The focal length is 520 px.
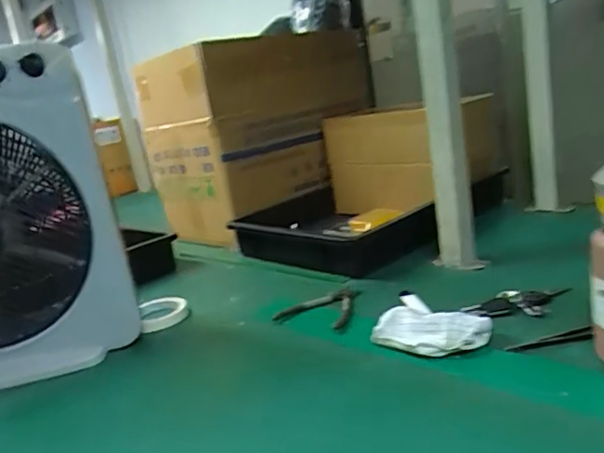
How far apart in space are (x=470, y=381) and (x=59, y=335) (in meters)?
0.526

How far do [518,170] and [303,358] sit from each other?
0.789 m

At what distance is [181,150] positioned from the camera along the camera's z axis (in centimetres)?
114.9

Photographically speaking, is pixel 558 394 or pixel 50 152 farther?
pixel 50 152

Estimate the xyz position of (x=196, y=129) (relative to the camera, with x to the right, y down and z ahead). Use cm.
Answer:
(-21.9, -20.1, 108.0)

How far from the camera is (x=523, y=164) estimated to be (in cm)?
118.1

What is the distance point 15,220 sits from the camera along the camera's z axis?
2.176 feet

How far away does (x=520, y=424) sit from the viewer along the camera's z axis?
451mm

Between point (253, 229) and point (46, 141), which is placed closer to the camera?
point (46, 141)

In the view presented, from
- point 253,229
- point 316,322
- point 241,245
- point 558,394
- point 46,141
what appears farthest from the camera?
point 241,245

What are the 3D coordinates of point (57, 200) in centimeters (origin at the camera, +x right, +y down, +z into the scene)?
(-31.3, -3.3, 66.6)

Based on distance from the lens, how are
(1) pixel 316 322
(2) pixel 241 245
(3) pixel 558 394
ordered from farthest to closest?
(2) pixel 241 245 → (1) pixel 316 322 → (3) pixel 558 394

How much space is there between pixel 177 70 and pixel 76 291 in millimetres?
492

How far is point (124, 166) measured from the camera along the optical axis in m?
2.105

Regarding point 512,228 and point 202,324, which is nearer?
point 202,324

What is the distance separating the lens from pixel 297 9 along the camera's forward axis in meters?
1.161

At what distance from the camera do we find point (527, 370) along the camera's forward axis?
1.786ft

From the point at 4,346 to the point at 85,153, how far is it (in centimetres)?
28.5

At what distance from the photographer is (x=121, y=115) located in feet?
6.512

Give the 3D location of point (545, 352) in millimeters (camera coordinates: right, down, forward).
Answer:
(270, 139, 576)

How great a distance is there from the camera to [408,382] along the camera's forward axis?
1.802ft

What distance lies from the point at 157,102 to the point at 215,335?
604 mm

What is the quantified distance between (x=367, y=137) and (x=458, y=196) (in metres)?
0.343
